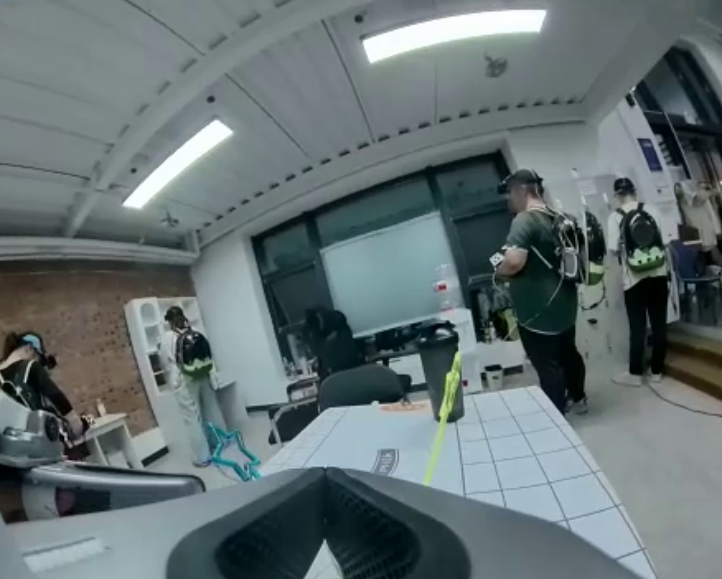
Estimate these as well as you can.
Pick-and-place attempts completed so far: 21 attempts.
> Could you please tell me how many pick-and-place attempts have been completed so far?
So far, 21 attempts have been completed.
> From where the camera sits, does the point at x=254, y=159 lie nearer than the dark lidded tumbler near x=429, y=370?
no
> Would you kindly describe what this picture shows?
Several people wearing backpacks stand around a bright room with a brick wall, large windows and a table with a grid pattern in the foreground.
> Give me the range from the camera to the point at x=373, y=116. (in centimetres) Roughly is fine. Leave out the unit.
235
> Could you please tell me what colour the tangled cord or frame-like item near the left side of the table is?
It is teal blue.
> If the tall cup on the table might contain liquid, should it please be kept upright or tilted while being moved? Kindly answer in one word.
Upright
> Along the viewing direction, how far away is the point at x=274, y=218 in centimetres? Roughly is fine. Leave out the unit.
326
